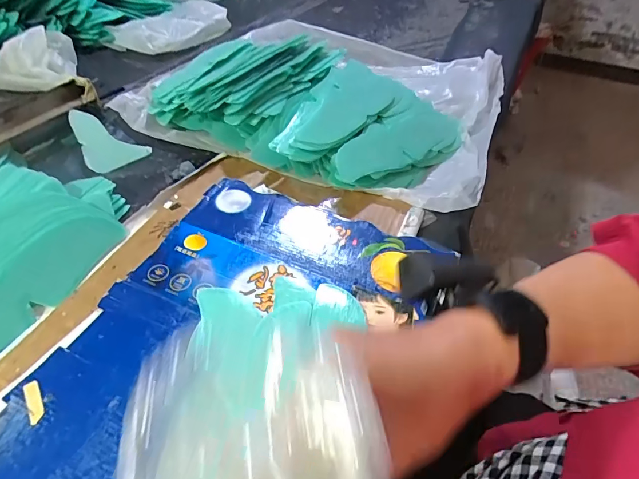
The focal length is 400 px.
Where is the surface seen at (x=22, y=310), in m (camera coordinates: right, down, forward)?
(-0.284, 0.067, 0.382)

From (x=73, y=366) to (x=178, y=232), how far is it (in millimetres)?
169

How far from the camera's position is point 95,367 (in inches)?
13.58

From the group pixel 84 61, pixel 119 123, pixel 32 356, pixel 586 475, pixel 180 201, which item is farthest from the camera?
pixel 84 61

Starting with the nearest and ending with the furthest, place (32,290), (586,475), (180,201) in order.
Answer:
(586,475) → (32,290) → (180,201)

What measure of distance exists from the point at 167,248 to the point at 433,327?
309mm

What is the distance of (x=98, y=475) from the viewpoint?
0.286 metres

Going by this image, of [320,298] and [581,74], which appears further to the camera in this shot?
[581,74]

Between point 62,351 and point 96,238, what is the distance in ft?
0.441

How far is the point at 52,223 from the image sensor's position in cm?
42.0

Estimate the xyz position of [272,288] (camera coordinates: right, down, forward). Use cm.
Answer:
(-4.8, 4.9, 40.4)

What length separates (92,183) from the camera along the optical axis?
49.8 centimetres

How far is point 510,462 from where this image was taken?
1.162 ft

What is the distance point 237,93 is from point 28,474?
0.469 metres

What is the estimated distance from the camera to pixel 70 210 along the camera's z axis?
437mm

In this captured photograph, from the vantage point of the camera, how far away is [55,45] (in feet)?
2.424

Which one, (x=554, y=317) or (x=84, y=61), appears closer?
(x=554, y=317)

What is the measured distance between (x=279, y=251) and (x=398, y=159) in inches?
8.71

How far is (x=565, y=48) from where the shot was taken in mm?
2314

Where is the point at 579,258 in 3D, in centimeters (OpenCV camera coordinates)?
(18.3, 1.3, 28.2)

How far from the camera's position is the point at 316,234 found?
45.5 centimetres

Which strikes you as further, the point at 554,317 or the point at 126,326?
the point at 126,326

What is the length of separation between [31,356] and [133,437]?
0.132m
